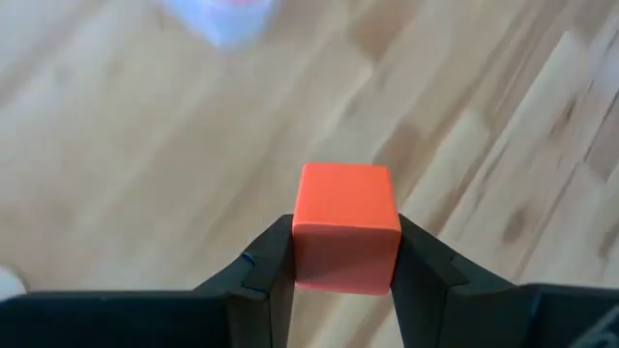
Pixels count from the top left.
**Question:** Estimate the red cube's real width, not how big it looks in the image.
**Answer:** 3.0 cm

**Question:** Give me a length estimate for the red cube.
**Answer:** 4.2 cm

